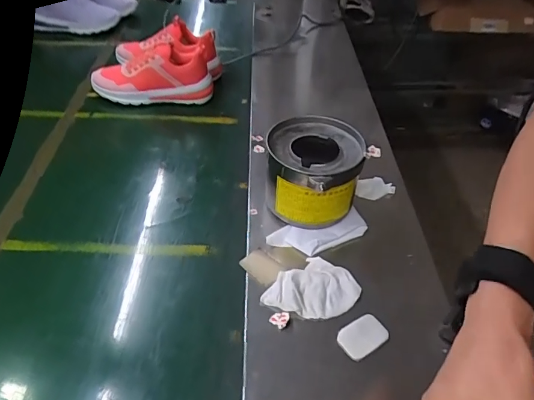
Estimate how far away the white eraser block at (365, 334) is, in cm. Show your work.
Edges: (343, 349), (381, 322)
Physical size parallel to the image plane ≈ 5.7 cm
Apparent size = √((381 - 343)² + (349 - 322)²) = 47 px
Focal length ≈ 410 px
Distance from the camera = focal length × physical size / apparent size = 410 × 5.7 / 47 = 49.7 cm
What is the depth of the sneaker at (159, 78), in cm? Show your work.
Edges: (90, 78), (211, 75)
Physical size parallel to the image plane ≈ 25.8 cm
Apparent size = √((211 - 90)² + (78 - 75)²) = 121 px
Distance from the camera = focal length × physical size / apparent size = 410 × 25.8 / 121 = 87.4 cm
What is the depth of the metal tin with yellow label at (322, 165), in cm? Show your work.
Edges: (316, 115), (316, 228)
Physical size parallel to the image plane ≈ 17.2 cm
Apparent size = 228 - 115 = 113 px
Distance from the camera = focal length × physical size / apparent size = 410 × 17.2 / 113 = 62.4 cm
